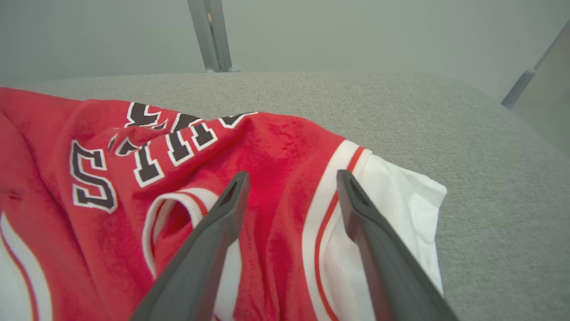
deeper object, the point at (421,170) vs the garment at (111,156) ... The point at (421,170)
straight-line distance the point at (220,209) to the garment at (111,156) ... 10 centimeters
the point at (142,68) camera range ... 58 centimeters
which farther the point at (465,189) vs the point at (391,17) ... The point at (391,17)
